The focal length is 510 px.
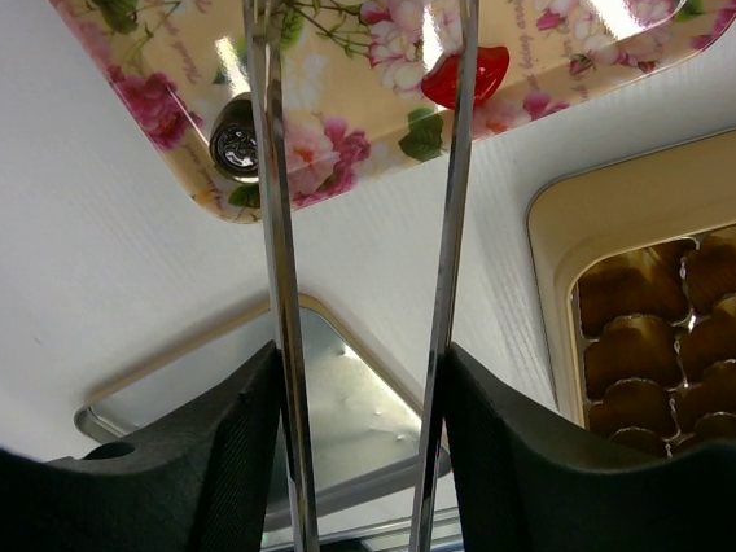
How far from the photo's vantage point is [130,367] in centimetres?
29.6

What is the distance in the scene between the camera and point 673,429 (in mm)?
253

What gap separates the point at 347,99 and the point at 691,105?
13.8 centimetres

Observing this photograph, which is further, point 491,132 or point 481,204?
point 481,204

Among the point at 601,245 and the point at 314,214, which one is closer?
the point at 601,245

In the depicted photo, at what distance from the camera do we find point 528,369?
30.0 cm

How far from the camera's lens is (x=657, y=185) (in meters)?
0.20

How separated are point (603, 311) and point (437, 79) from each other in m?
0.12

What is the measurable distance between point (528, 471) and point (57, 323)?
281mm

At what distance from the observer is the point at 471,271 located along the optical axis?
25.5 cm

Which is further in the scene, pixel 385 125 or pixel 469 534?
pixel 385 125

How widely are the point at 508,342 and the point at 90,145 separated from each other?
22.8 cm

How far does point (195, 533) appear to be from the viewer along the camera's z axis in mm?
65

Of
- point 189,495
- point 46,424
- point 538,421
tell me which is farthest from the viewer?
point 46,424

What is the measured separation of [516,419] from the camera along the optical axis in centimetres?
8.6

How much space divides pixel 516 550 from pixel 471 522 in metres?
0.03

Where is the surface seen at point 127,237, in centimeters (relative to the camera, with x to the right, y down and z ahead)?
(-11.3, -1.8, 24.0)

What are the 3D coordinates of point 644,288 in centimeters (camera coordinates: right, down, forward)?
(12.1, 0.5, 22.1)

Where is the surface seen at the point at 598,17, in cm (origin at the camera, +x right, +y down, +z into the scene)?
(8.2, -9.2, 18.2)

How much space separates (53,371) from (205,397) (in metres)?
0.25

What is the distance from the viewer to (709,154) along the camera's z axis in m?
0.20

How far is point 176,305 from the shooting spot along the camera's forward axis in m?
0.27

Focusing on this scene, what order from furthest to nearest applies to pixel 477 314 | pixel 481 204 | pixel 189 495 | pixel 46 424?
pixel 46 424 > pixel 477 314 > pixel 481 204 > pixel 189 495
